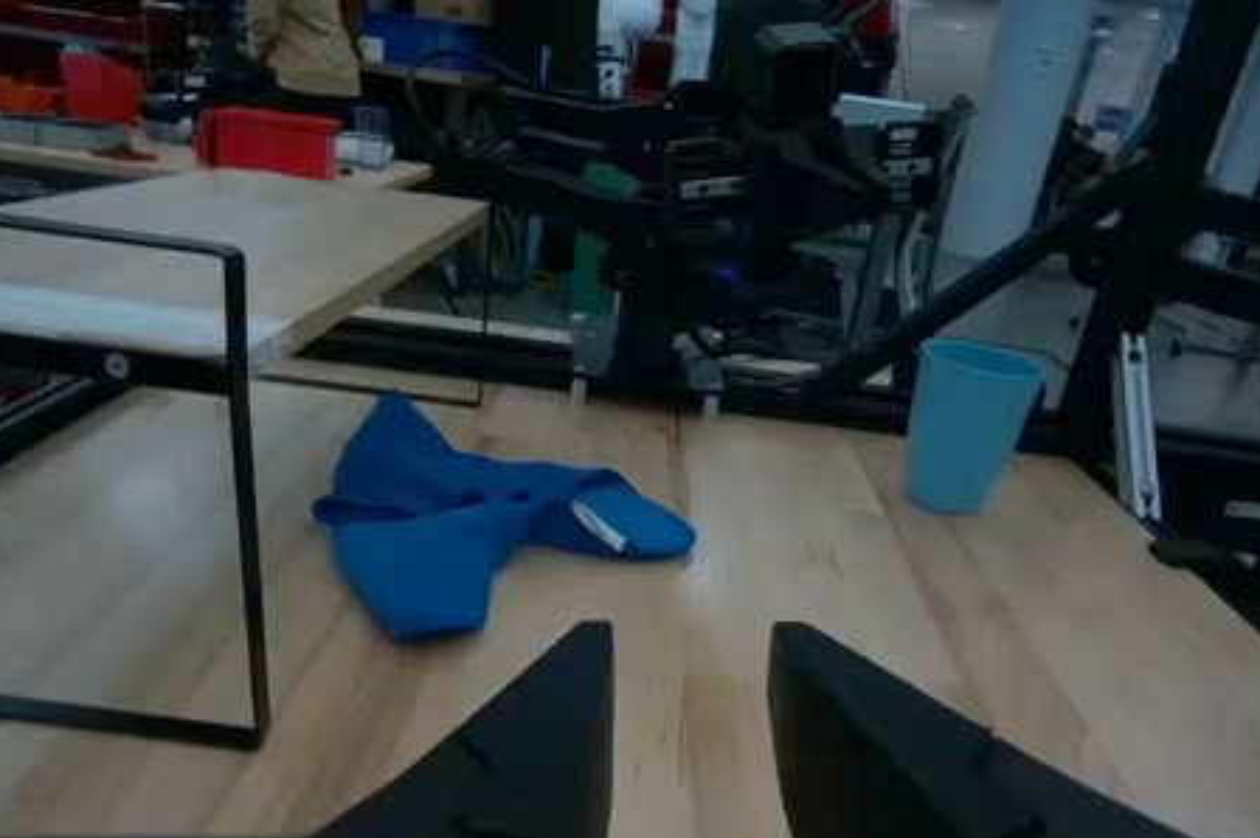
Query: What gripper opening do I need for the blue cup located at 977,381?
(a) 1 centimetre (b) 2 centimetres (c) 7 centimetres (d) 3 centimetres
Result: (c)
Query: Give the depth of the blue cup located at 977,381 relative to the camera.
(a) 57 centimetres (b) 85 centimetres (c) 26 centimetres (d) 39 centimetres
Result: (a)
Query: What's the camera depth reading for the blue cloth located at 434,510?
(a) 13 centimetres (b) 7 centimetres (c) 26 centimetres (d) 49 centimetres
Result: (d)
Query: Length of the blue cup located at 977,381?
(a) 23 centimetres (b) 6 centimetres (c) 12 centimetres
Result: (c)
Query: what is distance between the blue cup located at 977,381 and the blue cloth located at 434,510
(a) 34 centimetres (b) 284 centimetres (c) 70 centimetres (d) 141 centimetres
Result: (a)
